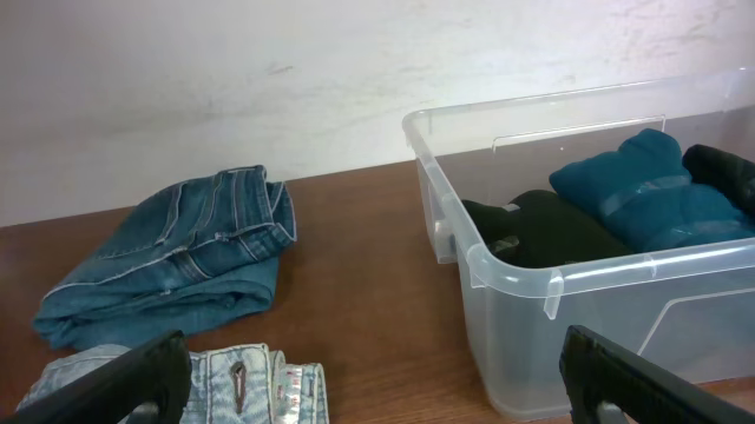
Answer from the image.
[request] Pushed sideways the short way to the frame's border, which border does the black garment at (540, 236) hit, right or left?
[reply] right
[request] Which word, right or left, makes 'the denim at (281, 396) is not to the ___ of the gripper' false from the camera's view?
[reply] left
